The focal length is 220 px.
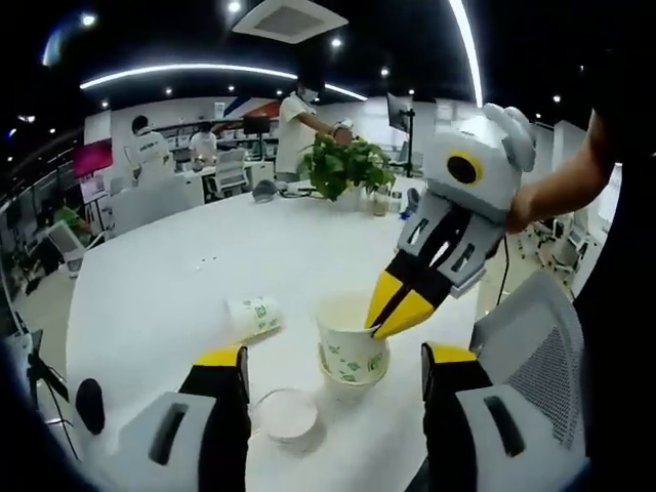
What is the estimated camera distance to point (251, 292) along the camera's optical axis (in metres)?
0.412

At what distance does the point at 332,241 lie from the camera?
63.5 cm

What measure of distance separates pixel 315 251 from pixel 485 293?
73.82 inches

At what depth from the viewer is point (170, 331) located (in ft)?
0.943

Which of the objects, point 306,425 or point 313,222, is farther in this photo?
point 313,222

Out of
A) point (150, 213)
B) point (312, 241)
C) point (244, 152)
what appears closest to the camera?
point (312, 241)

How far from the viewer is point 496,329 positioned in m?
0.285

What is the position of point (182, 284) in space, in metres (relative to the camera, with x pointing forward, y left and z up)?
(0.410, 0.348, -0.090)

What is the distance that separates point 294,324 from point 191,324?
0.195 m

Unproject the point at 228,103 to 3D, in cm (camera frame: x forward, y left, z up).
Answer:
(411.1, 263.7, 358.1)

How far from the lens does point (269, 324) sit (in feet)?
0.998

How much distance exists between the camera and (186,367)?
0.768ft

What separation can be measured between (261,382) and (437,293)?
0.250 m

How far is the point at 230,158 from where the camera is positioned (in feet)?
8.377

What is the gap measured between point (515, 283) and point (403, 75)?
15.168 ft

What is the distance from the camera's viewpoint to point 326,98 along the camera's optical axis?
5408mm

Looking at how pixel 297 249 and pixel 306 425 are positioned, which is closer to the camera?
pixel 306 425
